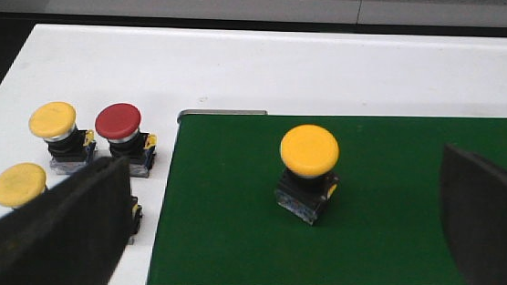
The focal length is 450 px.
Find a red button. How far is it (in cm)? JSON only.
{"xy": [118, 120], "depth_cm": 38.4}
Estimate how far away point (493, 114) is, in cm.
48.9
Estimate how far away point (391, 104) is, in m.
0.496
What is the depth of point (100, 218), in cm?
8.4
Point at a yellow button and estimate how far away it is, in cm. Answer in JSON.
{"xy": [308, 149], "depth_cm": 28.8}
